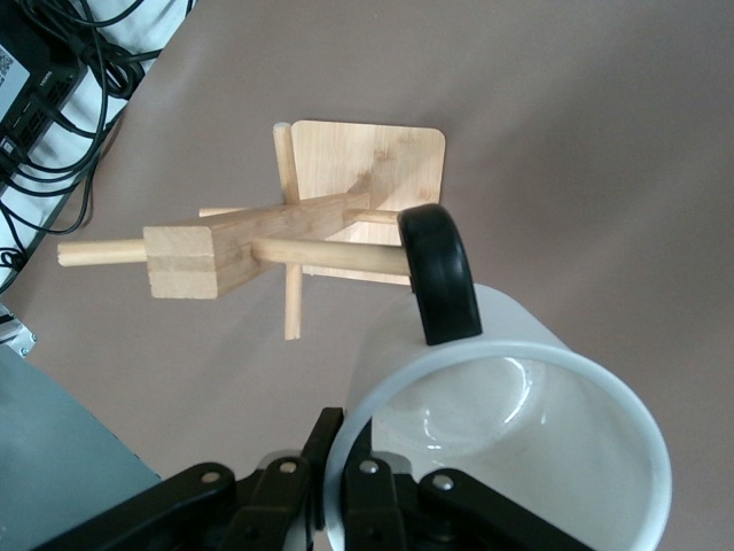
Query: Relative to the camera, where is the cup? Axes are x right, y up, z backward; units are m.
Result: (0.059, -0.056, -0.198)
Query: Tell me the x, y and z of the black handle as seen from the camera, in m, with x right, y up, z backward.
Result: (0.019, 0.000, -0.117)
